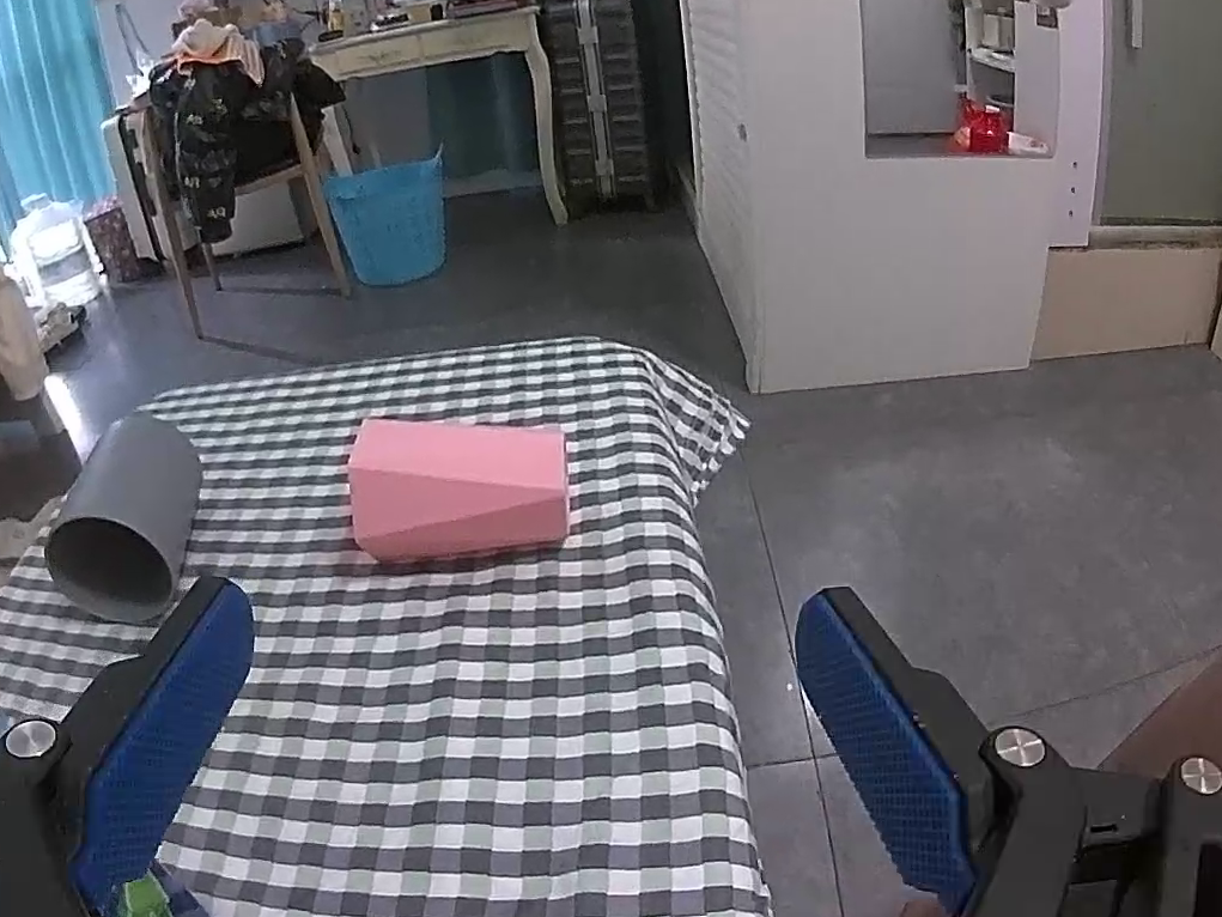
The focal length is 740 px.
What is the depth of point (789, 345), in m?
1.30
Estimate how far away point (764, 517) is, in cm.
106.8
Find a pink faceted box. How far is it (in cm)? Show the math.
Location: (456, 497)
Endpoints: (350, 491), (567, 491)
Span in pixels = 567 - 350 = 217 px
Actual span ≈ 9.8 cm
Distance from the camera = focal length × actual span / span in pixels = 740 × 9.8 / 217 = 33.4 cm
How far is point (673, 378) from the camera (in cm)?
50.6
